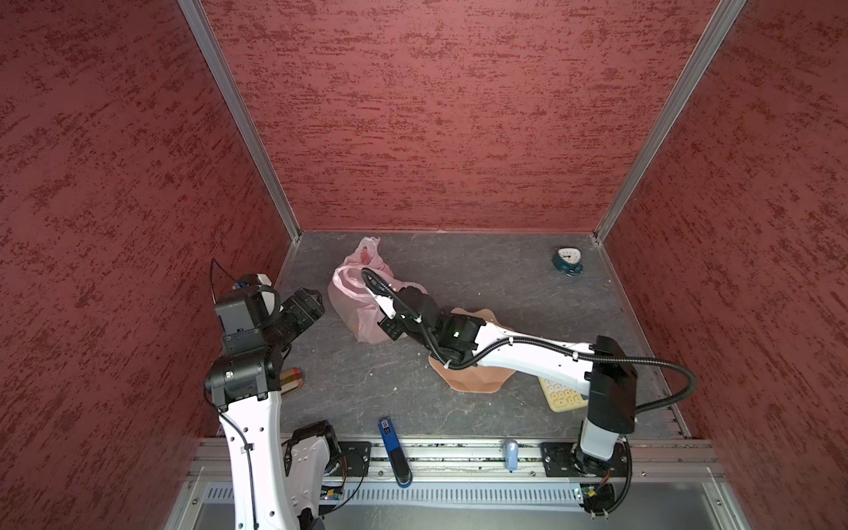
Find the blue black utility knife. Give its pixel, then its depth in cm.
(401, 472), 70.0 cm
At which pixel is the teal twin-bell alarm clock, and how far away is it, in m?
(567, 260), 1.108 m
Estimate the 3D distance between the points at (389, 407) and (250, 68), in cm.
94.8
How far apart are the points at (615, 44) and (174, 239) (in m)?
1.11
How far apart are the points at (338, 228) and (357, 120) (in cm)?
47.1
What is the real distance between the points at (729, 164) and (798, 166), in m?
0.15
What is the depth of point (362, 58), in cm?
79.4
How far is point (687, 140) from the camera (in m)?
0.86
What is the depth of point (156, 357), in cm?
64.6
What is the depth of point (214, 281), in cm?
81.9
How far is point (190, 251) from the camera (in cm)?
73.7
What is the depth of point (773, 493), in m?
0.64
